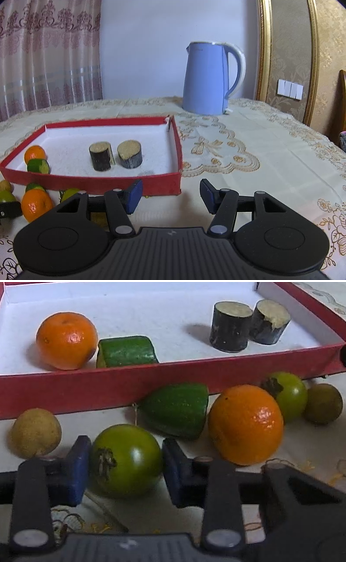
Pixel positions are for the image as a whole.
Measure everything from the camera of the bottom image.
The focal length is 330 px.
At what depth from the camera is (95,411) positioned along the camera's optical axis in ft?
0.651

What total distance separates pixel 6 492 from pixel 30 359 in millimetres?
167

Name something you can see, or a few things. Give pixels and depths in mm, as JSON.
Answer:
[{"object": "tan longan", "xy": [35, 432], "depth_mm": 154}, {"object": "green persimmon", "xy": [127, 460], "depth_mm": 141}, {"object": "red tray", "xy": [94, 390], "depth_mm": 186}, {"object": "orange", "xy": [246, 424], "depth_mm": 164}]

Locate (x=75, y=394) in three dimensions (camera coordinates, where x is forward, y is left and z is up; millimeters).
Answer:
(184, 56, 15)

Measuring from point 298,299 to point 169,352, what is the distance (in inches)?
7.23

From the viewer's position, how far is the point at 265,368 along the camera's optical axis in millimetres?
223

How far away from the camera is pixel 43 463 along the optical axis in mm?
98

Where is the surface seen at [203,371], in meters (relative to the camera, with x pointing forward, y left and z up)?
(0.202, -0.019, 0.031)

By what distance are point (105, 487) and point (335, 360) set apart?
217 millimetres

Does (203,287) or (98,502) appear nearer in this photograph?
(98,502)

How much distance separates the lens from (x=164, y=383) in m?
0.199

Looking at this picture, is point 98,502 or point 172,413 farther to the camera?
point 172,413

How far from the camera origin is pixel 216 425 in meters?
0.170

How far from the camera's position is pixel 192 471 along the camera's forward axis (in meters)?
0.110

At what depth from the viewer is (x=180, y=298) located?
344mm

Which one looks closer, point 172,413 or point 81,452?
point 81,452

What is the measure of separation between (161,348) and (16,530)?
0.221 metres

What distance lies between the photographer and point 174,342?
0.903 ft
